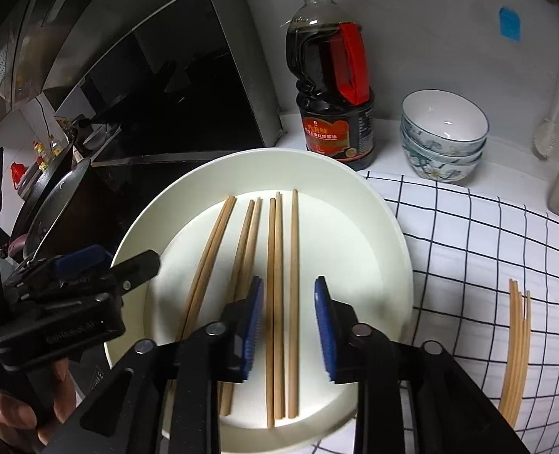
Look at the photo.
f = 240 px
The real-world distance between the spot at pixel (363, 179) and the spot at pixel (335, 373) is approximately 7 in.
The real-world distance between the spot at pixel (277, 428) and the spot at pixel (99, 305) is approximately 6 in.
The real-world distance between the spot at pixel (346, 236) and the spot at pixel (324, 238) is approximately 1 in.
The picture puts the spot at pixel (346, 404) at a depth of 5 in.
The range from the camera to the spot at pixel (346, 236) is 9 in.
The spot at pixel (363, 179) appears at a camera distance of 8 in.
The scene depth at the spot at pixel (99, 305) is 3 in.
